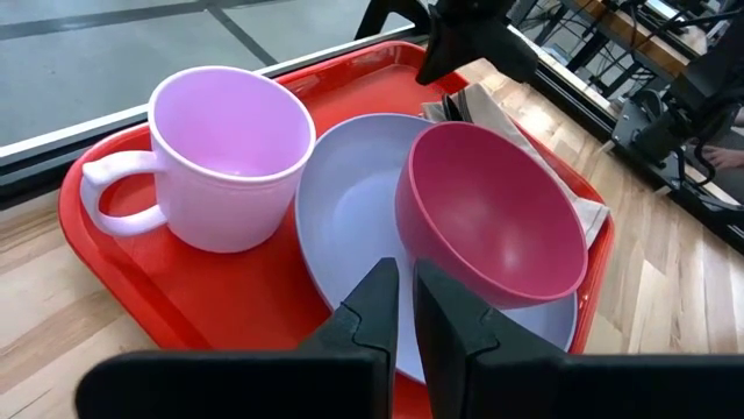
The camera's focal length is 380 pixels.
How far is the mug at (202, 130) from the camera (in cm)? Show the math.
Actual size ≈ 10.7 cm
Opposite edges: (185, 241), (213, 66)
Apparent size = √((213 - 185)² + (241 - 66)²) = 177 px
Depth = focal length · actual size / apparent size = 380 · 10.7 / 177 = 23.0 cm
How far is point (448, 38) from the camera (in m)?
0.378
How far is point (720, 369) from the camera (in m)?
0.035
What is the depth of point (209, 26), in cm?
172.3
